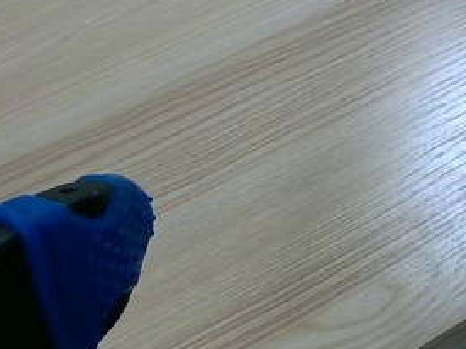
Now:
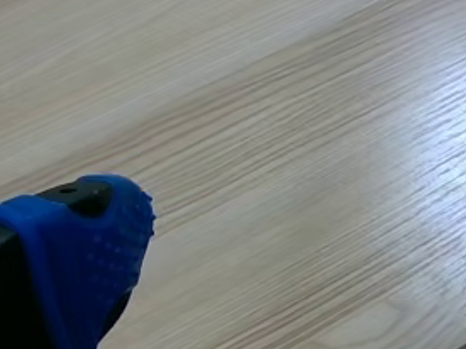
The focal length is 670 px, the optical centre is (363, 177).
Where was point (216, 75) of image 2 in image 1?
[212, 58]
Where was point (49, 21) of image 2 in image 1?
[46, 3]
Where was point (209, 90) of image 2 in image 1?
[205, 73]
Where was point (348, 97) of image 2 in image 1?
[343, 81]
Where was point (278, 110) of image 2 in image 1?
[274, 94]
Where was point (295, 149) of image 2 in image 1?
[291, 133]
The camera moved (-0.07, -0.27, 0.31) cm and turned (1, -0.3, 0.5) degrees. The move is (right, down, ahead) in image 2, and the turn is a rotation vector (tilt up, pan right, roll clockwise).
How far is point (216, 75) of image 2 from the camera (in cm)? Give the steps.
Match in image 1: (212, 58)
Lens distortion: small
Corrected for the turn = (212, 58) rotated by (-1, 0.3, -0.5) degrees = (215, 71)
Parallax in y = 71 - 75 = -4 px, too small to triangulate
Depth ~ 37.6 cm
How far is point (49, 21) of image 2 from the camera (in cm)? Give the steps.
Match in image 1: (46, 3)
Lens distortion: small
Corrected for the turn = (46, 3) rotated by (-1, 0.3, -0.5) degrees = (50, 19)
Parallax in y = 19 - 21 = -2 px, too small to triangulate
Depth ~ 42.6 cm
